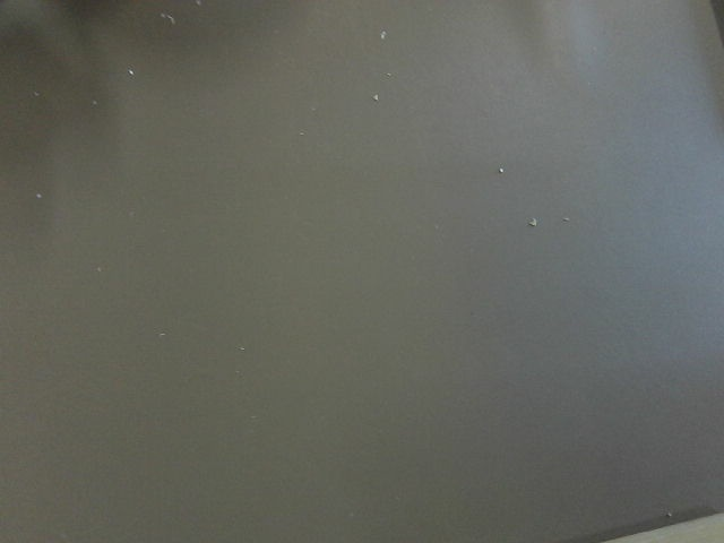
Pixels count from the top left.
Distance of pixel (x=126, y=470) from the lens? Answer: 31 centimetres.
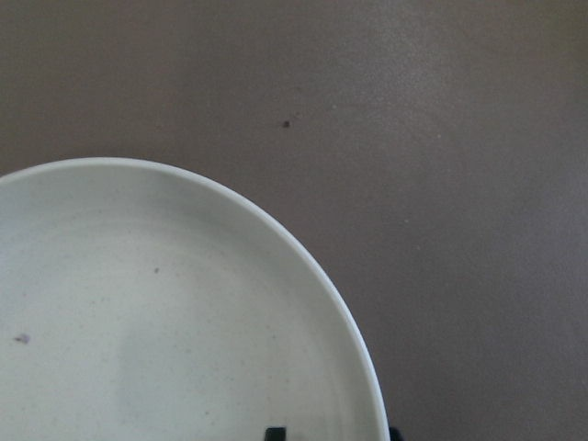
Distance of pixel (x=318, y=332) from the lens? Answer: 16 centimetres.
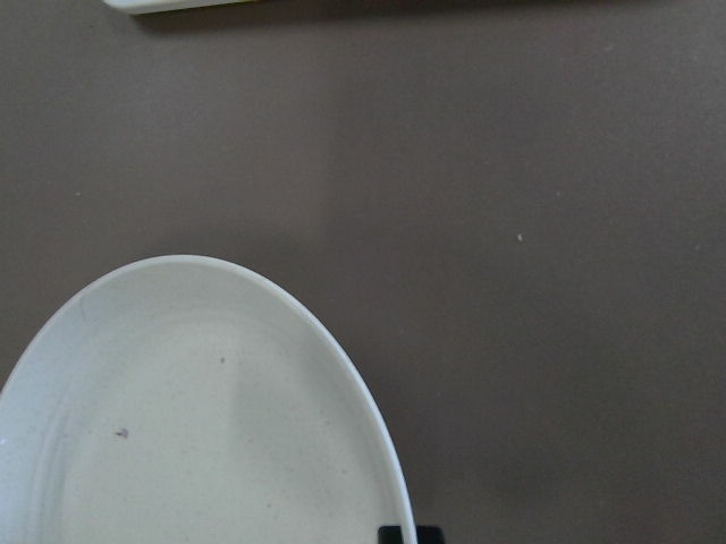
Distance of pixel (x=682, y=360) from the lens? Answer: 16 centimetres.
